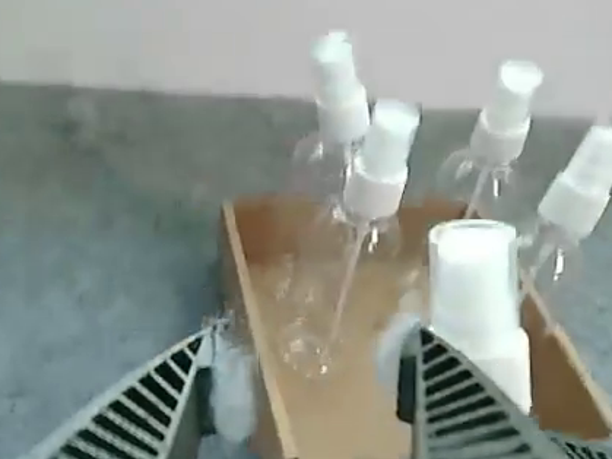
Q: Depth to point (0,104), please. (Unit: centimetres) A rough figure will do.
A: 43cm
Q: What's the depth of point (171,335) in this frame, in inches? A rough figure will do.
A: 13in
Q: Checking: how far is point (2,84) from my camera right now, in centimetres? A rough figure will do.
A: 44cm
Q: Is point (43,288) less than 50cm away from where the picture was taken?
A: yes
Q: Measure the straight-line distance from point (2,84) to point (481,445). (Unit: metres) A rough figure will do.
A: 0.44m
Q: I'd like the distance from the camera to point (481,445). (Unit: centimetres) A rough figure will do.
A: 9cm
